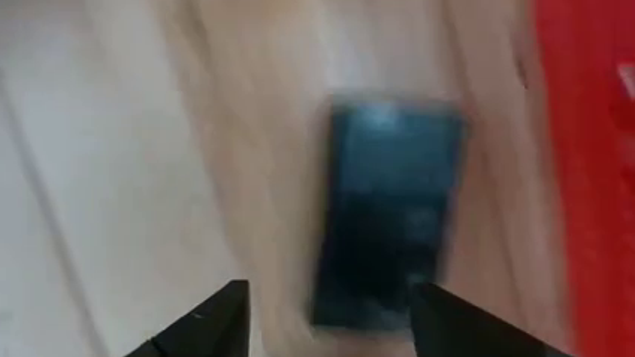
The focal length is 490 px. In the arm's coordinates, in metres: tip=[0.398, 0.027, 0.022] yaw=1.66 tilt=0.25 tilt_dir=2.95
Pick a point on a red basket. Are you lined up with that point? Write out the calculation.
Red basket: pixel (622, 172)
Spot straight below the gripper: (322, 281)
Error right in the image ~ 0.063 m
Error up in the image ~ 0.029 m
Image right, in the arm's axes = (cos(yaw), sin(yaw)) = (cos(1.66), sin(1.66)) = (-0.089, 0.996)
Image up, in the arm's axes = (-sin(yaw), cos(yaw)) = (-0.996, -0.089)
Move = error right * image right + error up * image up = 0.063 * (-0.089, 0.996) + 0.029 * (-0.996, -0.089) = (-0.034, 0.060) m
New position = tip + move = (0.398, 0.027) + (-0.034, 0.060) = (0.364, 0.087) m
Length of the move = sqrt((-0.034)**2 + 0.060**2) = 0.069 m
Lined up (within 0.02 m)? 0.069 >= 0.02, so no
